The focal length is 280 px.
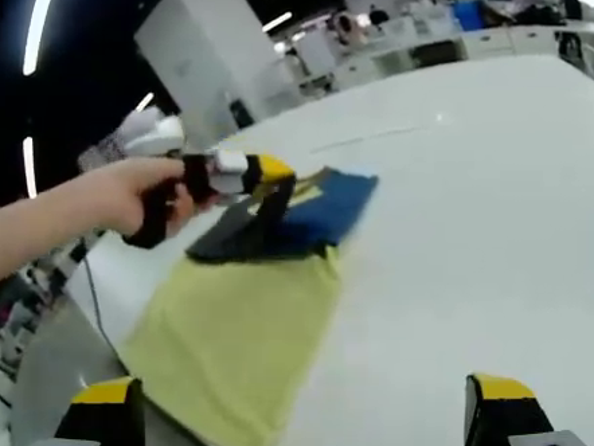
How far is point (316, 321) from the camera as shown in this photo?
255 millimetres

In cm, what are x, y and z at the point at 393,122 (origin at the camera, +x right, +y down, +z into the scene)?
(20.3, -21.9, 56.4)

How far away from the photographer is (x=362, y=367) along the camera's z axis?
195 mm

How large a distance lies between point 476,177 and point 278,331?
291mm

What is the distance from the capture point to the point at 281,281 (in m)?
0.33

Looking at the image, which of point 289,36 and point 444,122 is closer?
point 444,122

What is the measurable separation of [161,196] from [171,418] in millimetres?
251

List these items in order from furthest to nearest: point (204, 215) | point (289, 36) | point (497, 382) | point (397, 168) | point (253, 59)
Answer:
1. point (289, 36)
2. point (253, 59)
3. point (204, 215)
4. point (397, 168)
5. point (497, 382)

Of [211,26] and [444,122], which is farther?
[211,26]

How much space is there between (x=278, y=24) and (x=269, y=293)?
652.6 cm

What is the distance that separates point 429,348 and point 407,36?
2482 mm

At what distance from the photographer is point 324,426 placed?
0.551 ft

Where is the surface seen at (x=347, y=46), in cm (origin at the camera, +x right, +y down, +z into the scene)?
(79.8, -294.7, 401.8)

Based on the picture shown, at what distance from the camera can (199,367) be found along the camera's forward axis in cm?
27.6

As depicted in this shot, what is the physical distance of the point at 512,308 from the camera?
16.3 centimetres

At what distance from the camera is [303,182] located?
0.52 m

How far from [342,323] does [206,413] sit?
160mm

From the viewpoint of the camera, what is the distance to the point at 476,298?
0.19 meters

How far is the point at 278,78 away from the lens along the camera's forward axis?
265.5 cm

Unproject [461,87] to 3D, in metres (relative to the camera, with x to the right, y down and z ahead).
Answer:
(0.403, -0.351, 0.571)

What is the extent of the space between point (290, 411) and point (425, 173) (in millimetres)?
328

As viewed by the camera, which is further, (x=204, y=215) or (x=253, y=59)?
(x=253, y=59)

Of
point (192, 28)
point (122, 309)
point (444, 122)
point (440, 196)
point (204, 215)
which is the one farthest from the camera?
point (192, 28)
